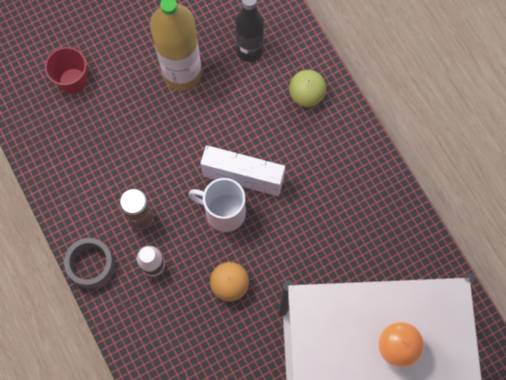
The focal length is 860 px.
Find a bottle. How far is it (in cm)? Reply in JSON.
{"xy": [150, 260], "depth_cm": 169.1}
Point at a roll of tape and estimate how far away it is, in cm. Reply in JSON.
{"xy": [78, 249], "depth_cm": 177.6}
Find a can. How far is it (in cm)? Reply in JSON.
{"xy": [137, 209], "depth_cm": 168.6}
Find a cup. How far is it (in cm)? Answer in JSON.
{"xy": [67, 70], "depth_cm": 191.0}
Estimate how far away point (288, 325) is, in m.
1.747
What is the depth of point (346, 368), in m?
1.428
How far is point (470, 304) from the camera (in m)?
1.457
